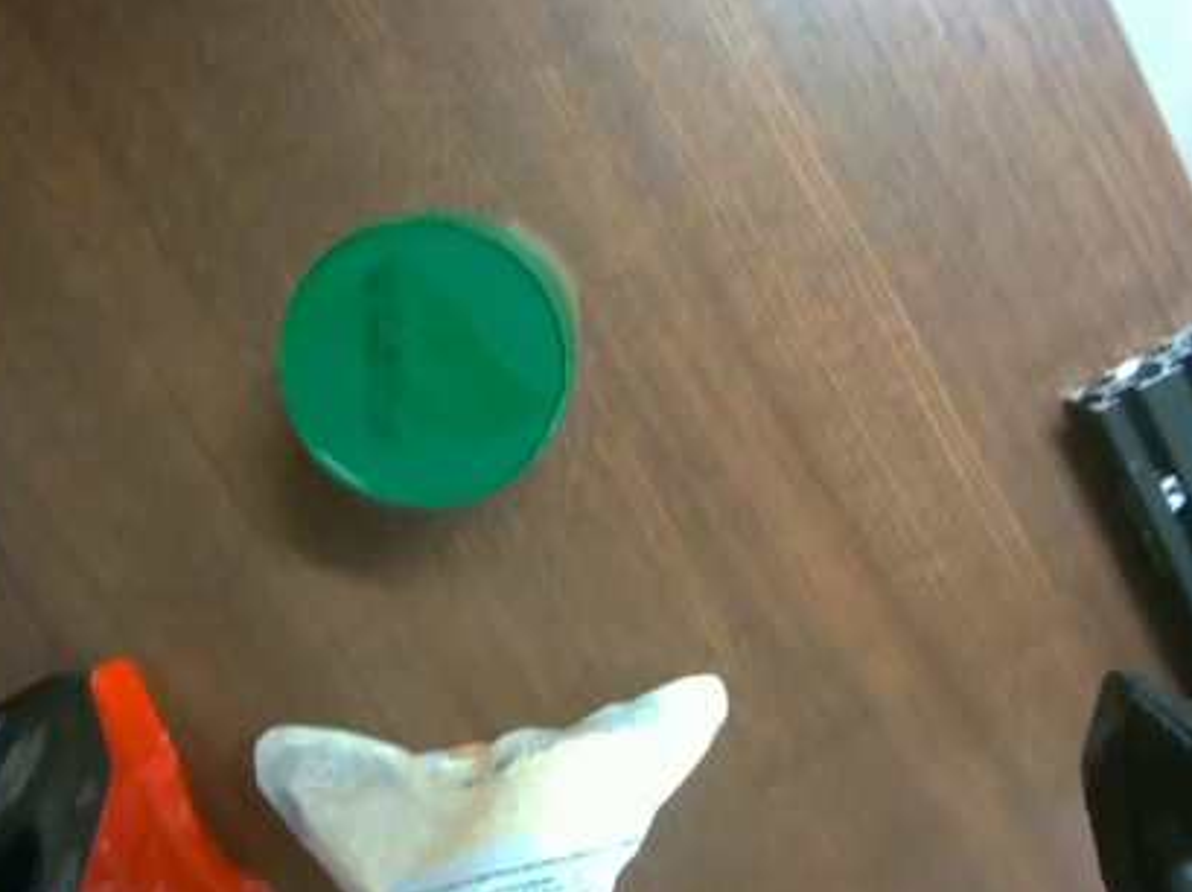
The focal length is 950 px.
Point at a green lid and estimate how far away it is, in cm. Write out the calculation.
Location: (424, 360)
Endpoints: (278, 361), (575, 361)
Apparent size = 575 - 278 = 297 px
Actual size ~ 6.7 cm
Distance = focal length * actual size / apparent size = 950 * 6.7 / 297 = 21.4 cm
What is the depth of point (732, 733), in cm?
31.9
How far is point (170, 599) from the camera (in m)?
0.309
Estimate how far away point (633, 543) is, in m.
0.307
